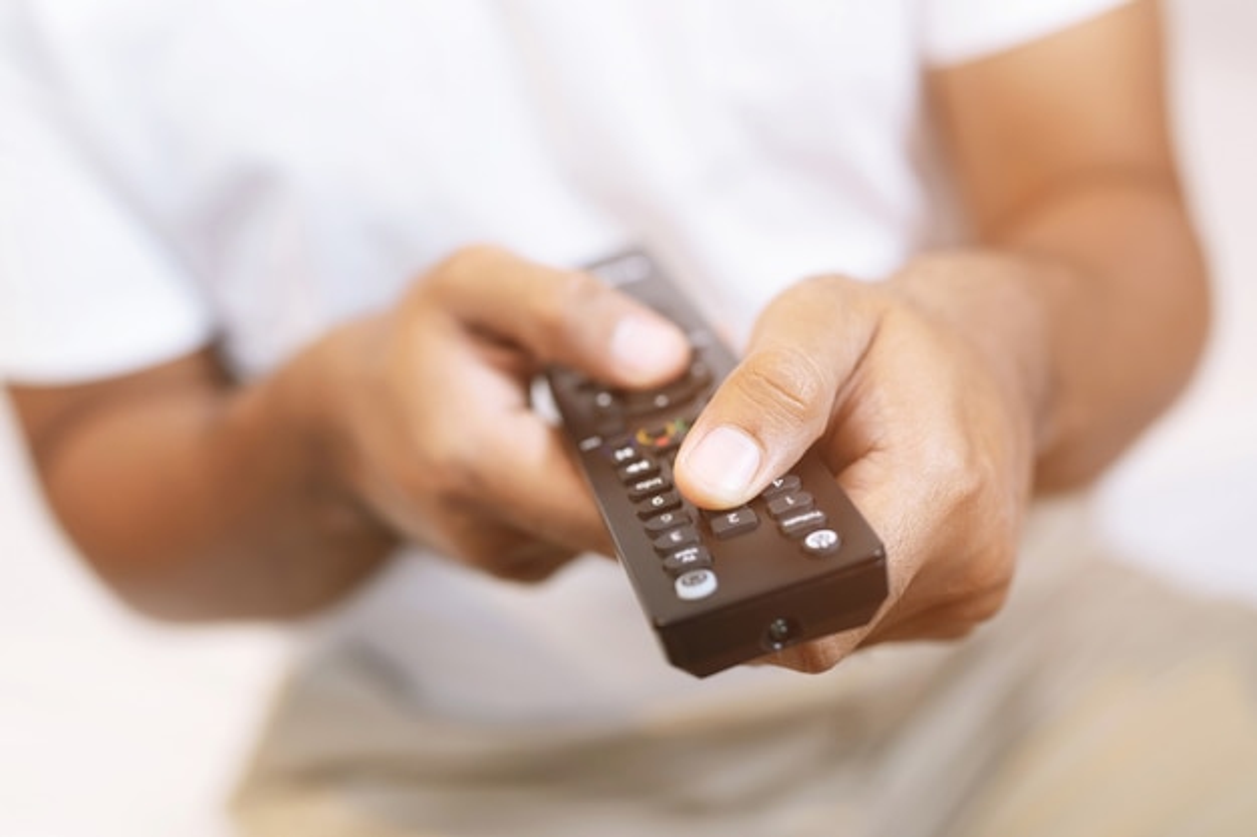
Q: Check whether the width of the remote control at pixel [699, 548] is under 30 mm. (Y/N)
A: N
